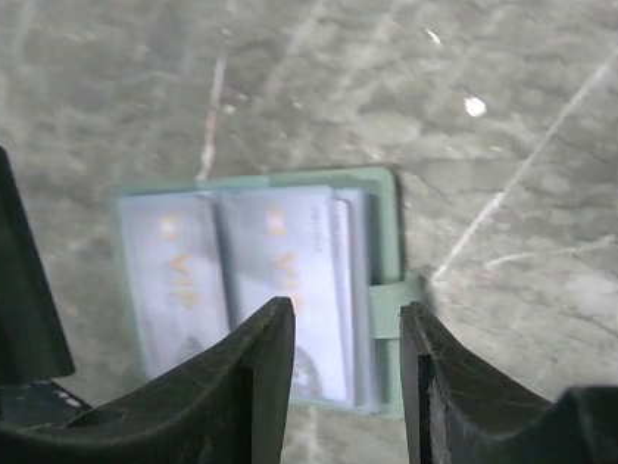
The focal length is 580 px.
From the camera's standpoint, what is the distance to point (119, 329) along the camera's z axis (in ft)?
1.077

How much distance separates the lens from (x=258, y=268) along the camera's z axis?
0.253m

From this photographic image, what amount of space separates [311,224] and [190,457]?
0.542 ft

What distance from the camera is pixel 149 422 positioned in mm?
76

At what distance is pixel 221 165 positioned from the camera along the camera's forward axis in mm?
271

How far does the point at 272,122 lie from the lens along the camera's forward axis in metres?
0.252

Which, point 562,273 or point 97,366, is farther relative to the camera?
point 97,366

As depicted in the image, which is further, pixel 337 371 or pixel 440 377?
pixel 337 371

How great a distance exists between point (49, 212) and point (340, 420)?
0.673 feet

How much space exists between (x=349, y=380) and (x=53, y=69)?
0.227m

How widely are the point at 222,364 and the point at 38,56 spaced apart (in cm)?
28.4

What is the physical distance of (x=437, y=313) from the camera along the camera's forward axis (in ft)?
0.738

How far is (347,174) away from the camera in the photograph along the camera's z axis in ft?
0.776

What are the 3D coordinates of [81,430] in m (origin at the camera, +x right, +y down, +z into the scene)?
(-0.026, 0.023, 0.070)

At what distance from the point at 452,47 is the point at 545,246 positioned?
7.9cm

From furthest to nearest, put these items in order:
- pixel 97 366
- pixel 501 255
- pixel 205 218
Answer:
pixel 97 366
pixel 205 218
pixel 501 255

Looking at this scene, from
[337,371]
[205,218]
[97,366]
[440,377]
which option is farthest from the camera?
[97,366]

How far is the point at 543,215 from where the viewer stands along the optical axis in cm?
19.7

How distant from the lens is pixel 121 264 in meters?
0.318

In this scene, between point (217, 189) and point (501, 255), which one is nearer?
point (501, 255)

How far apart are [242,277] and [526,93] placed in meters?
0.140

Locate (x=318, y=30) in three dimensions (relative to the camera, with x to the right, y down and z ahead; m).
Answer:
(0.004, -0.081, 0.234)

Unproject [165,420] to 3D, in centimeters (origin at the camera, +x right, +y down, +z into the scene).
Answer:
(-1.8, 2.4, 7.5)
